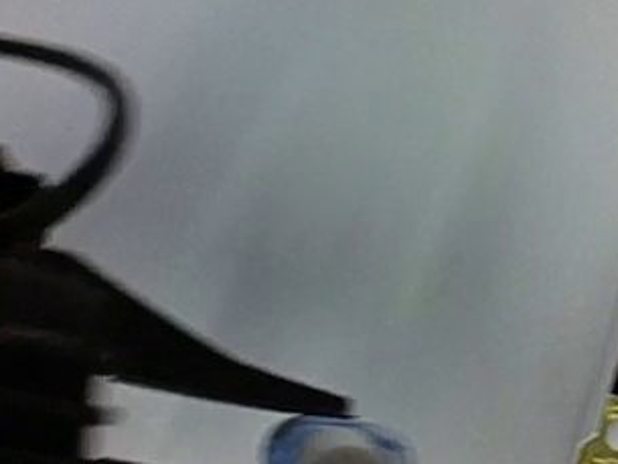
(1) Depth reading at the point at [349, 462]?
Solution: 13.0 cm.
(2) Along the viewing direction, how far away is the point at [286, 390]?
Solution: 15.5 cm.
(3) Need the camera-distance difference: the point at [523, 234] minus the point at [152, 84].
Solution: -6.6 cm.
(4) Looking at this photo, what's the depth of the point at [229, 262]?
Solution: 39.6 cm.
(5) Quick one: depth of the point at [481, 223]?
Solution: 39.1 cm.
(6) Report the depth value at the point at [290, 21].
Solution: 46.5 cm.
